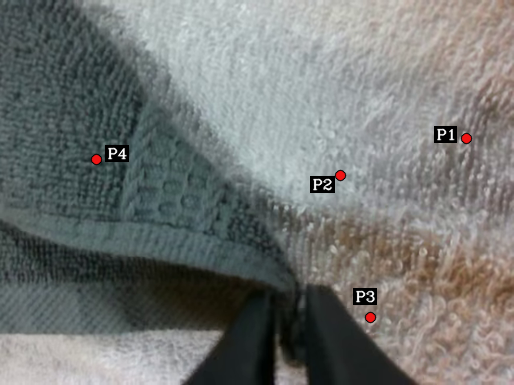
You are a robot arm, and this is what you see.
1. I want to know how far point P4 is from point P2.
0.068 m.
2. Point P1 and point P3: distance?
0.055 m.
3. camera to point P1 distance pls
0.124 m.
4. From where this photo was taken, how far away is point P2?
0.134 m.
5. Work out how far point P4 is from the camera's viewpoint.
0.138 m.
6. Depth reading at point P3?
0.138 m.
